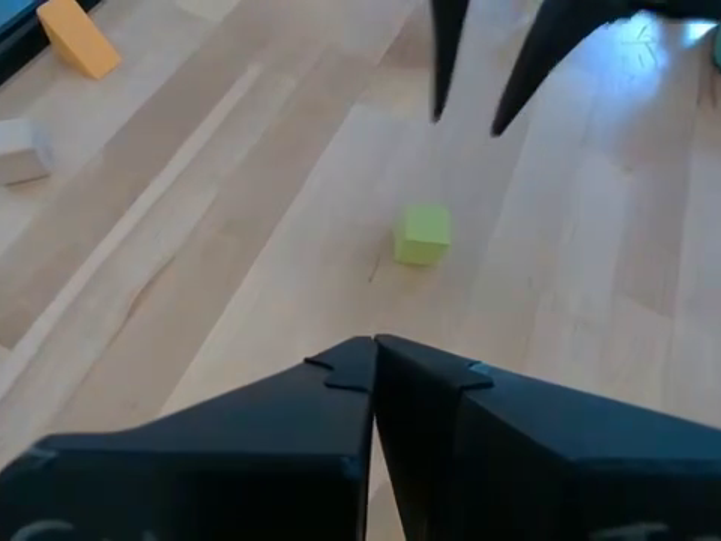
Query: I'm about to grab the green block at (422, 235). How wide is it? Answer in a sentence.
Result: That'd be about 3.8 centimeters.
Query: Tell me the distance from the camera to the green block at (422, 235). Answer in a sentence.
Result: Its depth is about 33.2 centimeters.
